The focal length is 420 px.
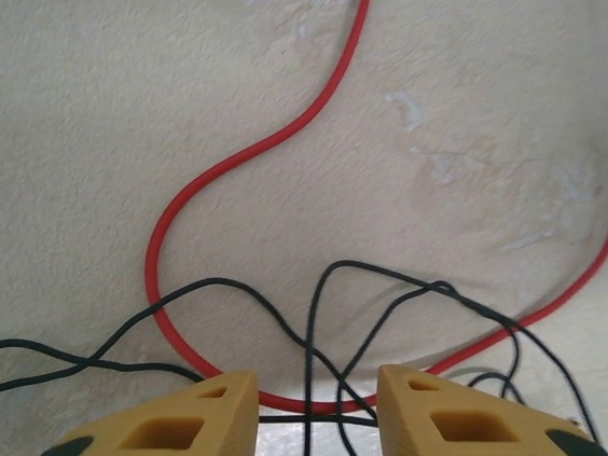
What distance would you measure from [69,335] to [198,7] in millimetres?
94

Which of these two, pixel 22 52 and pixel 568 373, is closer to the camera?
pixel 22 52

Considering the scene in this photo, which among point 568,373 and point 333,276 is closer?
point 333,276

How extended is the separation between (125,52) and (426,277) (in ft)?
0.361

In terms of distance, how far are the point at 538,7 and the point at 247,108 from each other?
116 millimetres

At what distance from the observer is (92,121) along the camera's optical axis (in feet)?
0.357

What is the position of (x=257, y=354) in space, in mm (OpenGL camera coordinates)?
(-13, -36, -120)

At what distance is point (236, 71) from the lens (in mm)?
120

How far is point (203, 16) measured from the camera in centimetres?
11.7

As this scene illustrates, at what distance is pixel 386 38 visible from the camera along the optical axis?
13.3cm

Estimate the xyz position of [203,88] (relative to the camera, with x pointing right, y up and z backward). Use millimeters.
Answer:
(-28, 38, -117)

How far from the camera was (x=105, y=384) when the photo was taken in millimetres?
109

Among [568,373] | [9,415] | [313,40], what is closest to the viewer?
[9,415]

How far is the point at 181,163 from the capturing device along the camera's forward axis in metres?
0.115

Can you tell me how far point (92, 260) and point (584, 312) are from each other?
0.558 ft

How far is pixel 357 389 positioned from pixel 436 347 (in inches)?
1.19

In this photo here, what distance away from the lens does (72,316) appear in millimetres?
107

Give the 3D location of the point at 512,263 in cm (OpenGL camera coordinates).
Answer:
(7.4, -1.3, -14.7)

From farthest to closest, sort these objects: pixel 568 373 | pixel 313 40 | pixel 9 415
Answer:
1. pixel 568 373
2. pixel 313 40
3. pixel 9 415

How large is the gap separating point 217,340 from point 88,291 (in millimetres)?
36

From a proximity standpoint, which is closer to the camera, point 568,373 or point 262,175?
point 262,175

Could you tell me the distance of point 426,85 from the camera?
0.451ft

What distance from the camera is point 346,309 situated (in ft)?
0.421
